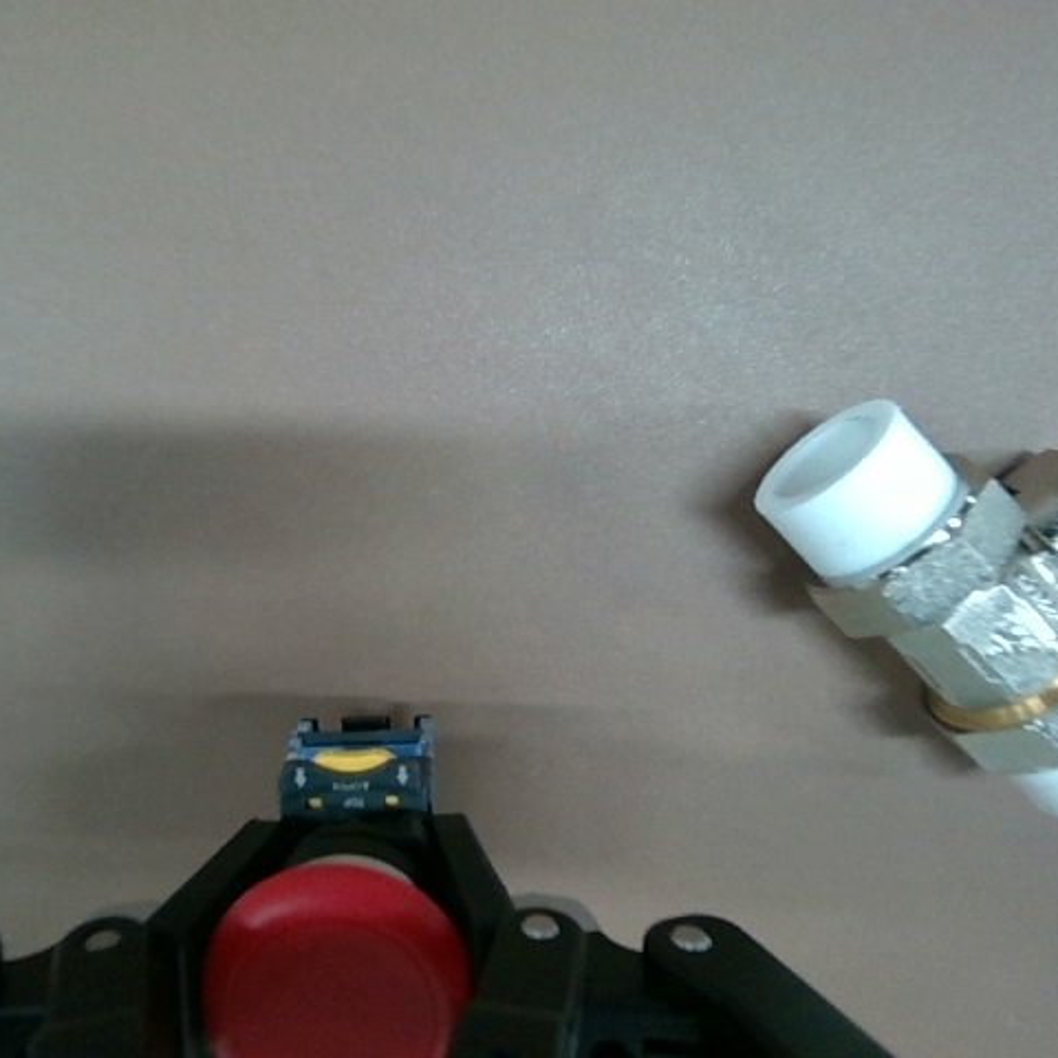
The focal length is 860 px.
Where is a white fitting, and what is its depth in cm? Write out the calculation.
Position in the image: (860, 486)
Opposite edges: (796, 549), (921, 435)
Size in the image = √((921 − 796)² + (549 − 435)²) = 169 px
Real size ≈ 3.3 cm
Distance from the camera = focal length × real size ÷ size in the image = 860 × 3.3 ÷ 169 = 16.8 cm
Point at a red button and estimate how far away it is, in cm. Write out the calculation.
Position in the image: (331, 964)
Opposite edges: (206, 961), (466, 961)
Size in the image = 466 − 206 = 260 px
Real size ≈ 3.6 cm
Distance from the camera = focal length × real size ÷ size in the image = 860 × 3.6 ÷ 260 = 11.9 cm
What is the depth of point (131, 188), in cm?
18.9
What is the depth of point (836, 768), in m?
0.210
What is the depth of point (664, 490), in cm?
19.9
